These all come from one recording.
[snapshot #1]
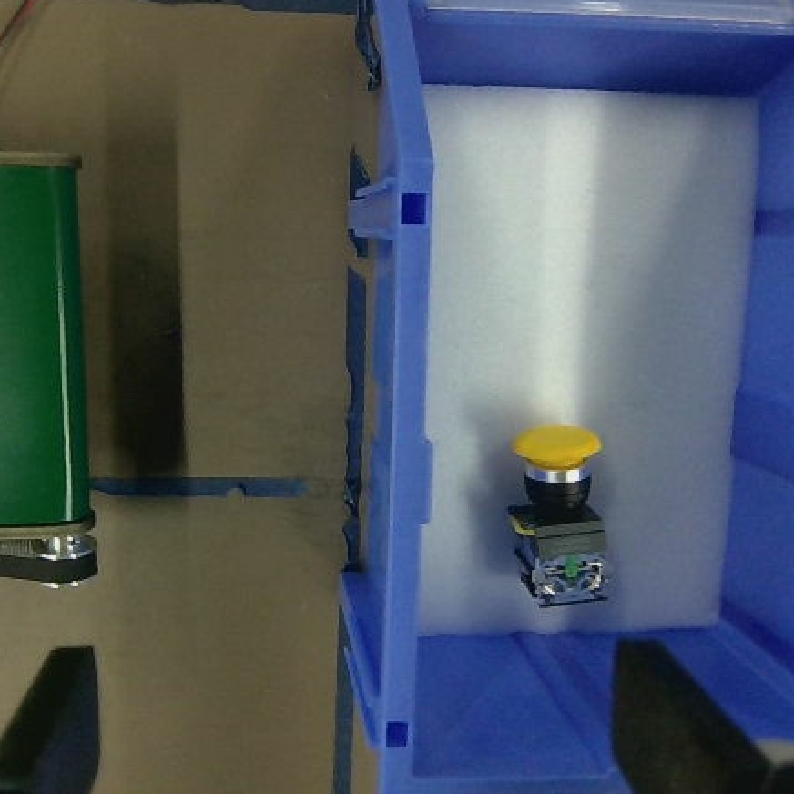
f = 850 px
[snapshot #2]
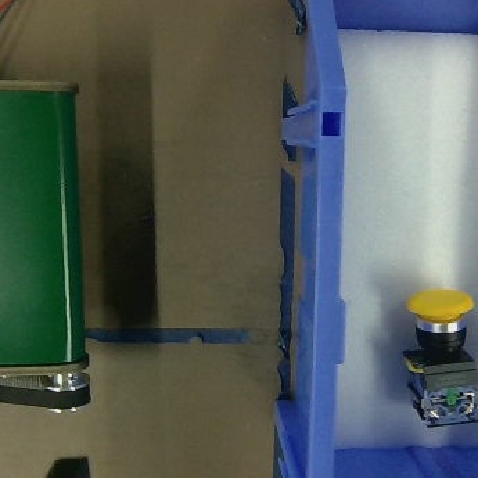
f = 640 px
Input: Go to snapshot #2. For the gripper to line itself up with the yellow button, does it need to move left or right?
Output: right
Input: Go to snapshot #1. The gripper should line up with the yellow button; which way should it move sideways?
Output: right
